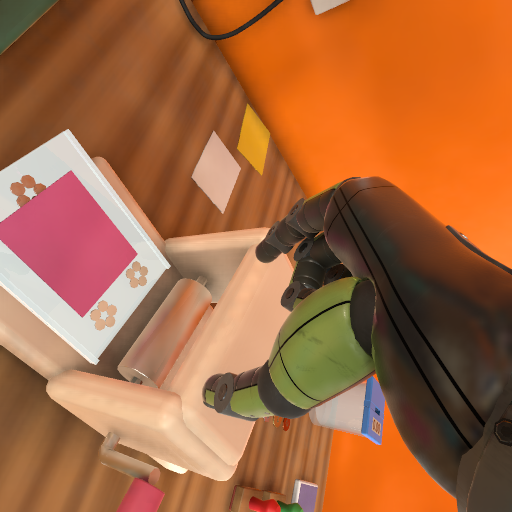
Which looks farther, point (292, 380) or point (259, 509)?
point (259, 509)

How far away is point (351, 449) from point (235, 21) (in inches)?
51.57

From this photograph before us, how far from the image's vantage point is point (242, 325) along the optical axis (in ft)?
0.83

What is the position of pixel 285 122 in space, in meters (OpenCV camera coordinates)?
(0.051, -0.229, 0.607)

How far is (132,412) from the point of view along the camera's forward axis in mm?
214

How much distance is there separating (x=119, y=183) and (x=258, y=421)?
419 millimetres

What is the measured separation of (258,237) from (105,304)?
14.1 centimetres

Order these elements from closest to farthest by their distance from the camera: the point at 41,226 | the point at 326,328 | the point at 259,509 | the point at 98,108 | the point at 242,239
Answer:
the point at 326,328
the point at 41,226
the point at 242,239
the point at 98,108
the point at 259,509

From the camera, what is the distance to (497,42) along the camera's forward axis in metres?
0.43

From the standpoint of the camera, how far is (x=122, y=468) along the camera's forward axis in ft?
0.77

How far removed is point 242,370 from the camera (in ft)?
0.82

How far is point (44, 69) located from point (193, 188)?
0.20 metres

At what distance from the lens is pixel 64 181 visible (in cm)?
27.5

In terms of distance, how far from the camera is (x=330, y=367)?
0.10 meters

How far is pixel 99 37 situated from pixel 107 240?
0.21 m

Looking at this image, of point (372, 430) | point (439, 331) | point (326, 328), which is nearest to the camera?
point (439, 331)

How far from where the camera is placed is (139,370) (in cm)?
28.4

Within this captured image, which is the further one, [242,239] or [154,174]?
[154,174]

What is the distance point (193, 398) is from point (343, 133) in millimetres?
515

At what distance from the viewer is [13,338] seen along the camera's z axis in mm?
248

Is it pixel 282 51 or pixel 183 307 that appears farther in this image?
pixel 282 51

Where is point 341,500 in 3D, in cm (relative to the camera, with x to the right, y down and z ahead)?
(28.4, 81.4, 117.7)

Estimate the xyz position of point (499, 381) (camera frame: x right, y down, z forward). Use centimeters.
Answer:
(4.3, 2.2, 6.3)
